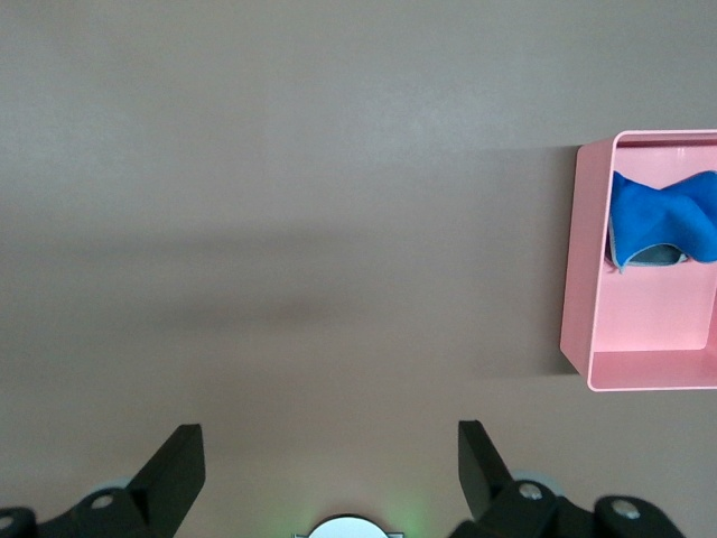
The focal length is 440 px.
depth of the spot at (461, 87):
0.56 meters.
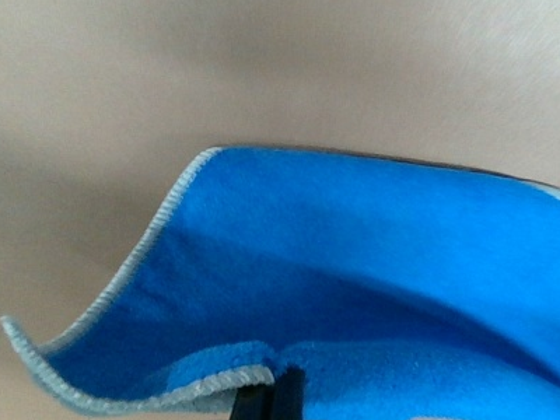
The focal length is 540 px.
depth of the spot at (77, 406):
0.16 meters.
